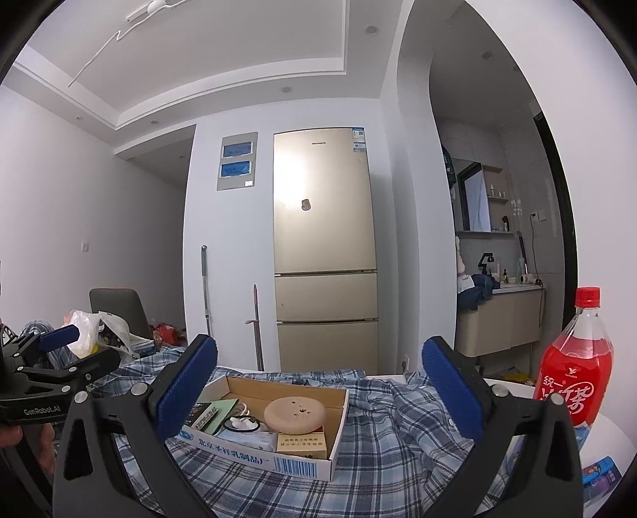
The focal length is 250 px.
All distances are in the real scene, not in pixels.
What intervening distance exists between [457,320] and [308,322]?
927 mm

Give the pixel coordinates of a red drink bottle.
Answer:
[573,370]

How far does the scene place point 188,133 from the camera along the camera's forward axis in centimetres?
203.1

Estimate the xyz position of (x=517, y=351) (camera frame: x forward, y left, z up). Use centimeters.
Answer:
(153.8, -178.0, -76.2)

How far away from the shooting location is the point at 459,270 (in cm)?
127.8

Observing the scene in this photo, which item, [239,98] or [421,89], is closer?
[421,89]

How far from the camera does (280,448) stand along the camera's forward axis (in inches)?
8.58

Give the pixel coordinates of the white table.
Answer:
(609, 434)

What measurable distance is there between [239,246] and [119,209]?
1914 mm

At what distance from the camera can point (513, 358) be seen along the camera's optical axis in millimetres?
1556

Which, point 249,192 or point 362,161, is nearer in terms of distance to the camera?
point 362,161

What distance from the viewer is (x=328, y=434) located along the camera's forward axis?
0.981 feet

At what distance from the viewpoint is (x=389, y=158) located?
5.637ft

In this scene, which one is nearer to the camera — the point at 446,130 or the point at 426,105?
the point at 426,105

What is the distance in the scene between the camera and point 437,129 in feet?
5.602

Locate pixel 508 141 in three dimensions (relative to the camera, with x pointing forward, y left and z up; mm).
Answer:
(1540, -1786, 1163)

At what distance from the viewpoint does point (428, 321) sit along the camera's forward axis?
1.267m

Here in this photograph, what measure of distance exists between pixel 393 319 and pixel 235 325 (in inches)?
46.89

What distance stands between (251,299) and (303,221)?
2.726 feet
